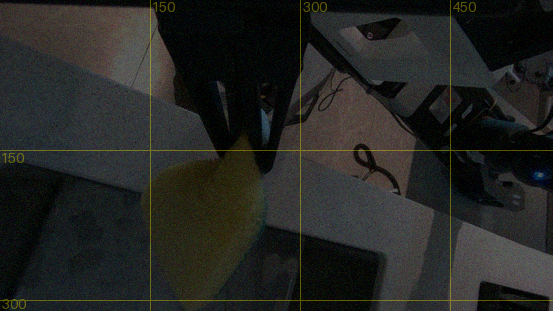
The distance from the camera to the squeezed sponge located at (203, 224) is 114 mm.
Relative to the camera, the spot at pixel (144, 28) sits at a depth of 1106 mm.
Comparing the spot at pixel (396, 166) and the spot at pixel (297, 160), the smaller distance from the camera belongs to the spot at pixel (297, 160).
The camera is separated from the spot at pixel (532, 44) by 215 mm.
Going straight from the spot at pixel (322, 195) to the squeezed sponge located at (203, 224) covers 300 mm.
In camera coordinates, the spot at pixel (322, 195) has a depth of 397 mm.
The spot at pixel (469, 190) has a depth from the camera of 1937 mm.
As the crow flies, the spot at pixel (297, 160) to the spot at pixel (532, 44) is 254 mm.
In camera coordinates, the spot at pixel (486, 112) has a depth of 532 mm.
